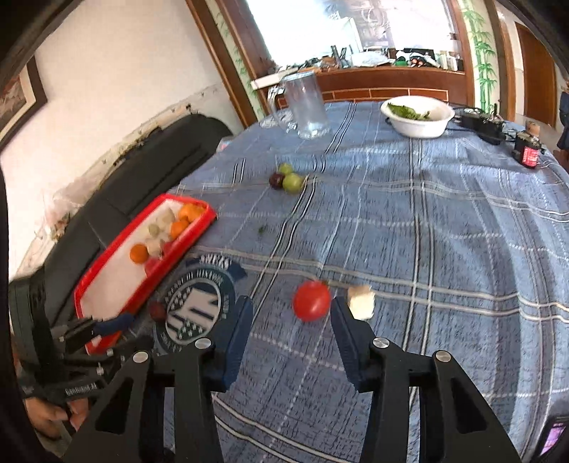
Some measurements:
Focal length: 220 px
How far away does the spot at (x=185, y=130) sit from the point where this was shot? That's 108.9 cm.
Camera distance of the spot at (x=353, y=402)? 12.4 cm from the camera.
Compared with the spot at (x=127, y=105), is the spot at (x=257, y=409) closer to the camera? yes
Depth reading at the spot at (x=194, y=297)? The spot at (x=194, y=297) sits about 24.1 cm away.
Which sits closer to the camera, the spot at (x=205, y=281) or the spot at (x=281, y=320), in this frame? The spot at (x=281, y=320) is in front.
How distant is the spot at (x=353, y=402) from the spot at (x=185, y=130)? Roughly 143.2 cm in a straight line.
